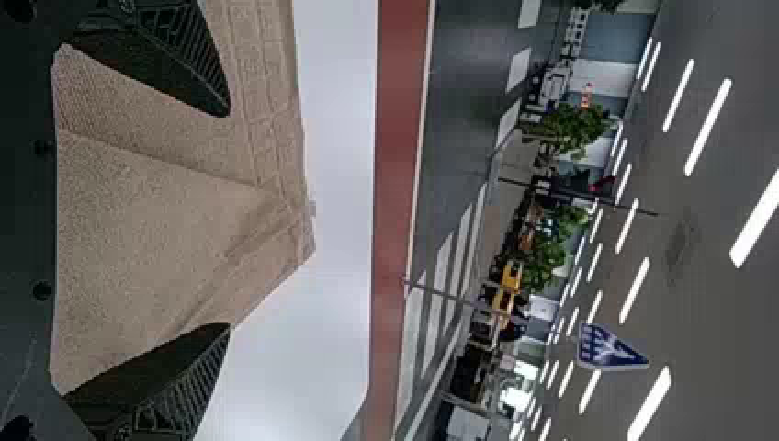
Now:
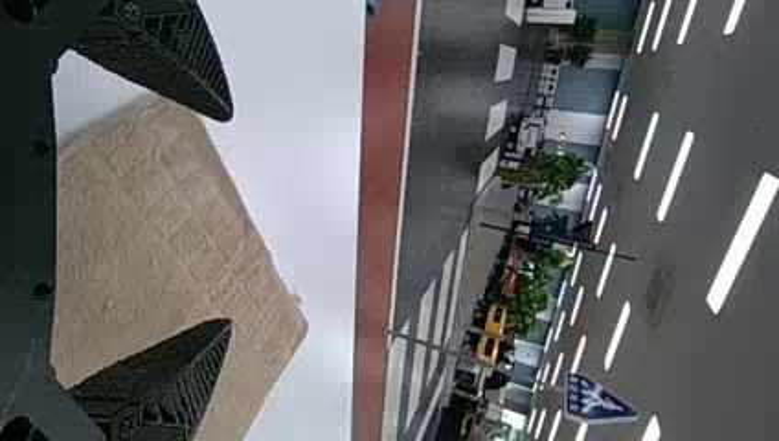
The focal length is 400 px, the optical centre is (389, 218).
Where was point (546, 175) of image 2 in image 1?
[569, 128]
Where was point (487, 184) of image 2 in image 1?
[507, 138]
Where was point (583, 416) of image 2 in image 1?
[595, 363]
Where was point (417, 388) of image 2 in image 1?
[433, 337]
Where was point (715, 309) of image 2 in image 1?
[738, 264]
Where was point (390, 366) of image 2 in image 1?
[407, 315]
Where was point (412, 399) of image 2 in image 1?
[428, 347]
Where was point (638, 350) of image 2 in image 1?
[654, 304]
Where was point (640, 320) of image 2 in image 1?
[660, 276]
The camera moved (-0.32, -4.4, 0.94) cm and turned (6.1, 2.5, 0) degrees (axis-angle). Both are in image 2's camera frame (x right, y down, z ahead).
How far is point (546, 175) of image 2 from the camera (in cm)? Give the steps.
Match in image 1: (569, 128)
Lens distortion: small
Corrected for the turn = (569, 128) rotated by (-6.1, -2.5, 0) degrees = (545, 173)
Disparity in y = 173 − 175 = -2 px, too small to triangulate
Depth ≈ 879.7 cm
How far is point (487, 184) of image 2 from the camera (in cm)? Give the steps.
Match in image 1: (507, 138)
Lens distortion: small
Corrected for the turn = (507, 138) rotated by (-6.1, -2.5, 0) degrees = (487, 182)
Disparity in y = 182 − 184 = -2 px, too small to triangulate
Depth ≈ 764.2 cm
